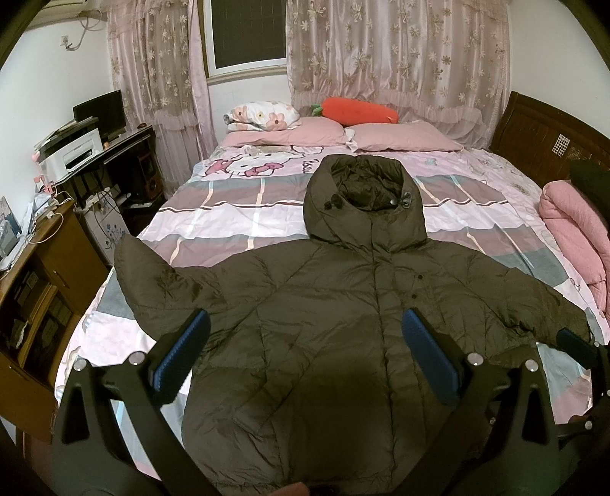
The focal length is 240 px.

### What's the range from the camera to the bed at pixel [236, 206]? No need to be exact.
Around 66 cm.

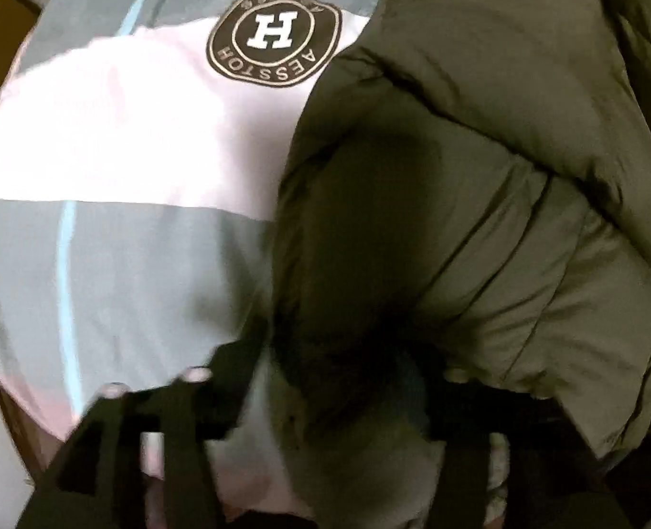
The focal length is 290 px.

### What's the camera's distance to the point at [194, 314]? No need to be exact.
Close to 14 cm.

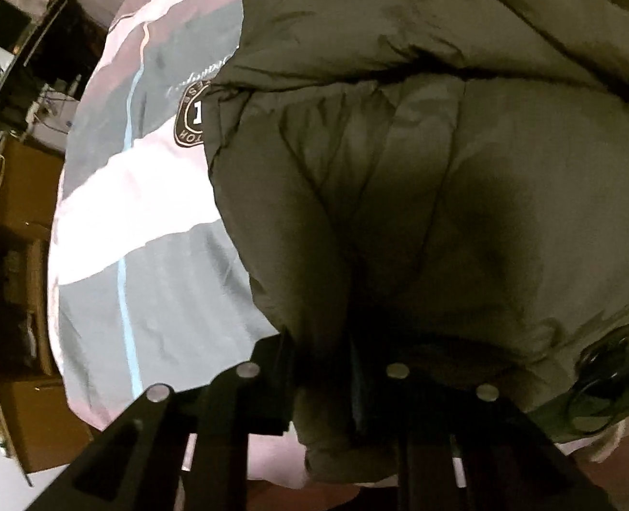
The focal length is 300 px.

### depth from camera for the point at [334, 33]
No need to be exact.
It's 13 cm away.

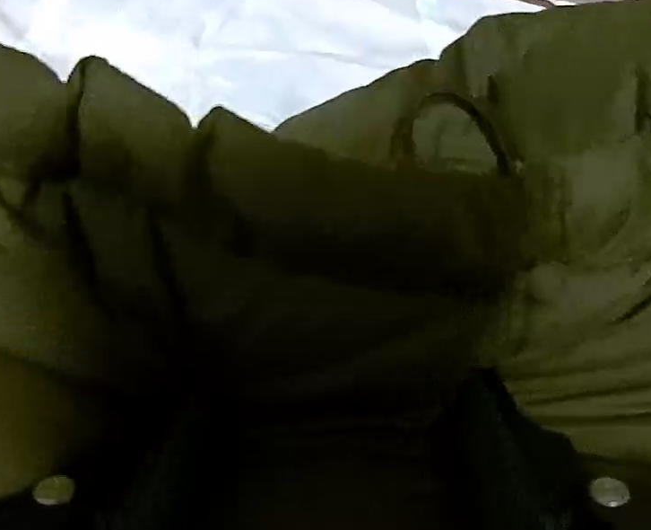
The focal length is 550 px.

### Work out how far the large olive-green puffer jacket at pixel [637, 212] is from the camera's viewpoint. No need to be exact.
11 cm.

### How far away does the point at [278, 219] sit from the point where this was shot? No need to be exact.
I'd say 11 cm.

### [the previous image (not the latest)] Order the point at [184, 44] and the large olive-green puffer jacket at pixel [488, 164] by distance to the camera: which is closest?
The large olive-green puffer jacket at pixel [488, 164], I think.

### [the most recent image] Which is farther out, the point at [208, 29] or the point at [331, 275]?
It would be the point at [208, 29].

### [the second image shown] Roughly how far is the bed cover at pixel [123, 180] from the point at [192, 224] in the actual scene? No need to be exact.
Somewhere around 5 cm.

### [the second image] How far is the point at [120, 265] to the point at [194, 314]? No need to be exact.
That's roughly 5 cm.

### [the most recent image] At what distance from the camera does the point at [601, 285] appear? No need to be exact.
Looks like 11 cm.

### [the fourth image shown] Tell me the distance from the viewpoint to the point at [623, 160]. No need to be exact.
It's roughly 11 cm from the lens.

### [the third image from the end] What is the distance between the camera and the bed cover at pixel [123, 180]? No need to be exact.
Close to 13 cm.

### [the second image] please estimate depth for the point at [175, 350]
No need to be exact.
Its depth is about 14 cm.

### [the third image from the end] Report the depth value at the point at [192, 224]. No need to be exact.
It's about 14 cm away.

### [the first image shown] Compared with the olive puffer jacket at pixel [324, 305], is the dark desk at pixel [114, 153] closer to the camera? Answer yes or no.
no

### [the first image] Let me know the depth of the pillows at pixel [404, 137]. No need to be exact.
It's about 107 cm away.

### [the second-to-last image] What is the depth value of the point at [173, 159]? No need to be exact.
I'd estimate 22 cm.

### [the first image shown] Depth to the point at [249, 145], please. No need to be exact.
About 109 cm from the camera.

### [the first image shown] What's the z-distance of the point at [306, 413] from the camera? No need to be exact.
It's roughly 24 cm from the lens.

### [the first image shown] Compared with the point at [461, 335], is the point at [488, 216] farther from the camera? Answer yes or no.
yes

